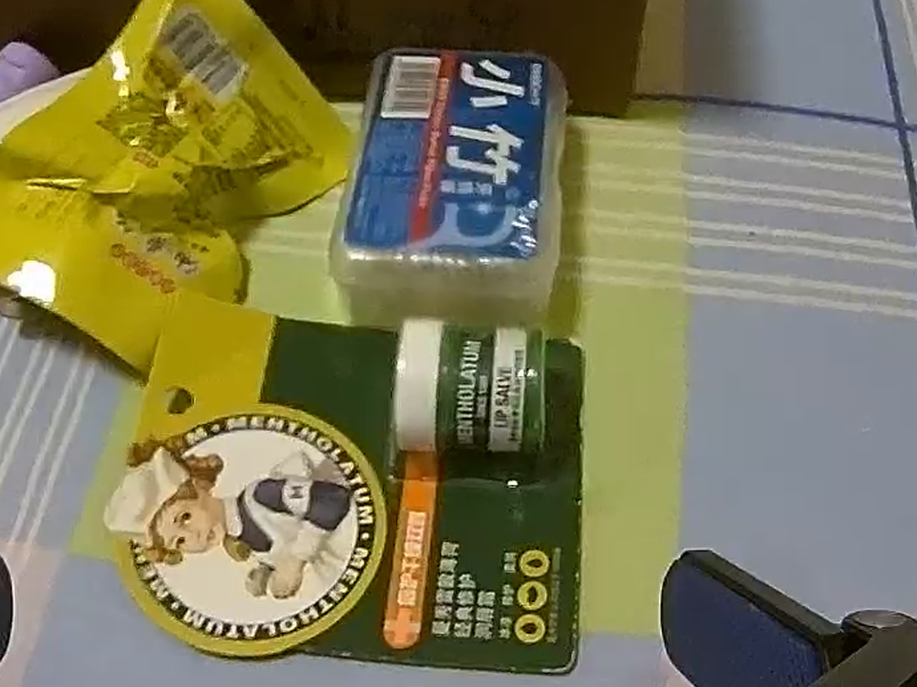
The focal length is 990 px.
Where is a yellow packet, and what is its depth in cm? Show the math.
Pixel: (108, 206)
Opposite edges: (64, 96), (243, 272)
Size in the image = √((243 − 64)² + (272 − 96)²) = 251 px
Physical size ≈ 7.0 cm
Depth = focal length × physical size / size in the image = 990 × 7.0 / 251 = 27.6 cm
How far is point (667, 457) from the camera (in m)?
0.23
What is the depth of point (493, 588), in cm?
22.1
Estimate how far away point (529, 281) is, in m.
0.24
